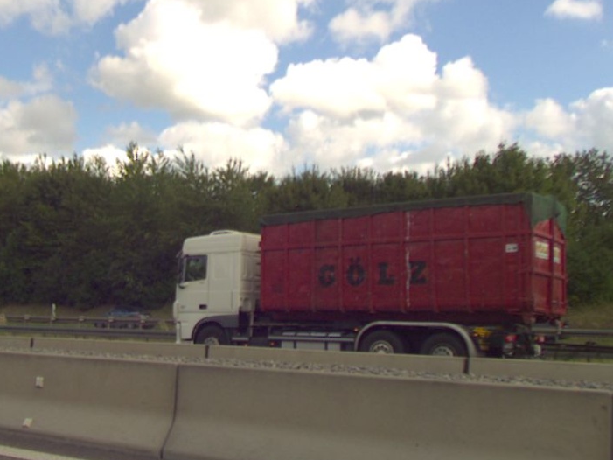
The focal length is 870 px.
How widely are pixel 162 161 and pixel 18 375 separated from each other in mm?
58116

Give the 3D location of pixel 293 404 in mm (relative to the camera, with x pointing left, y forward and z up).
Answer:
(111, 6996, -1344)

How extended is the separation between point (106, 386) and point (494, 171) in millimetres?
44824

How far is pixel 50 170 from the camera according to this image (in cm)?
7310

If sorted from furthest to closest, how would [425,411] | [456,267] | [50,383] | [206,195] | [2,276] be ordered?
[2,276], [206,195], [456,267], [50,383], [425,411]

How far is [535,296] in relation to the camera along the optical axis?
1906 centimetres

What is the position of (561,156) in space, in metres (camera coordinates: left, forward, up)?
(-17.87, 68.66, 5.05)

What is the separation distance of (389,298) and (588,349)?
410cm

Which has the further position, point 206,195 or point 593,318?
point 206,195

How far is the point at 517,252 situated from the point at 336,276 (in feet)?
13.5

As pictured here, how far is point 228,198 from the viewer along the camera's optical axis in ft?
201

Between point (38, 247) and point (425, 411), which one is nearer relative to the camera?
point (425, 411)

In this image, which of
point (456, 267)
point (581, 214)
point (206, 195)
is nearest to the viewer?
point (581, 214)

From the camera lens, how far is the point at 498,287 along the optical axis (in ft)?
63.6

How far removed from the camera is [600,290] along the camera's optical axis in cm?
1844

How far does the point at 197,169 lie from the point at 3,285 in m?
20.4

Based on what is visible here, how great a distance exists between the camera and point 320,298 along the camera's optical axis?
73.6 feet

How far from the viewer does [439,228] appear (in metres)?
20.1

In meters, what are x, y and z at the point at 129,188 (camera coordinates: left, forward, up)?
(12.74, 62.24, 2.99)

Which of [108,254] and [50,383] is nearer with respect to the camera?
[50,383]

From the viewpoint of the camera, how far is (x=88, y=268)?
63.9 meters

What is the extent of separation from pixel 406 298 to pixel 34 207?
55821 millimetres

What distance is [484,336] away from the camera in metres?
20.3
